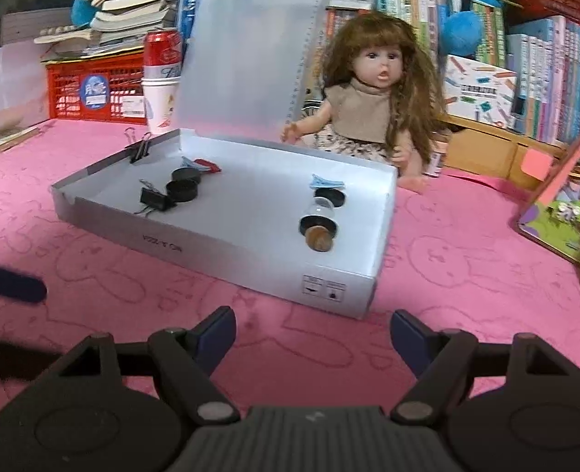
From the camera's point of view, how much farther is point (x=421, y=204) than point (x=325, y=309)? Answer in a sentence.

Point (x=421, y=204) sits deeper in the scene than point (x=325, y=309), by 16.3cm.

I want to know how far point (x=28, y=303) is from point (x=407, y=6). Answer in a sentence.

In the real scene, point (x=28, y=303) and point (x=407, y=6) are separated by 64.1cm, point to point.

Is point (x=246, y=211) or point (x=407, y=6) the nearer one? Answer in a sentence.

In the depth comparison of point (x=246, y=211) and point (x=407, y=6), the closer one is point (x=246, y=211).

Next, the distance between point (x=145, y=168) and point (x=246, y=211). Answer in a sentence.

Taking depth into account, point (x=145, y=168) and point (x=246, y=211) are 16.6cm apart.

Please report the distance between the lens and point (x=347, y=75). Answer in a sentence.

The camera sees point (x=347, y=75) at a depth of 43.1cm.

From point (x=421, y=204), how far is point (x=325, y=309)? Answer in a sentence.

Taking depth into account, point (x=421, y=204) and point (x=325, y=309) are 22.6cm apart.

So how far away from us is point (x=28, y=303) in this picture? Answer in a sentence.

Point (x=28, y=303) sits 19.0cm from the camera.

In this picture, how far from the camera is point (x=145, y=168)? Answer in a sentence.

From the lens, point (x=145, y=168) is about 39.3cm away.

